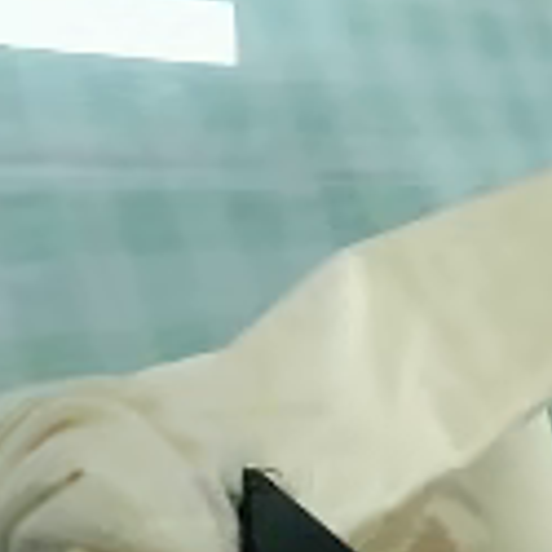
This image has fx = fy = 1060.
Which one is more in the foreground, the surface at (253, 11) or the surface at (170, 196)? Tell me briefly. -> The nearer one is the surface at (170, 196).
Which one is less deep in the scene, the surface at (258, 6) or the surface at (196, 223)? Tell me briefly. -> Looks like the surface at (196, 223).
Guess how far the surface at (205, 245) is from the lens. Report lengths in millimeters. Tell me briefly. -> It's roughly 611mm from the lens.
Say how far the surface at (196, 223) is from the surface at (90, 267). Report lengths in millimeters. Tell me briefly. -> That's roughly 80mm.
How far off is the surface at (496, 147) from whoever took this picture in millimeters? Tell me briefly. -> Close to 818mm.
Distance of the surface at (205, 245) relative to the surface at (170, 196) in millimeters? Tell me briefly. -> They're about 34mm apart.
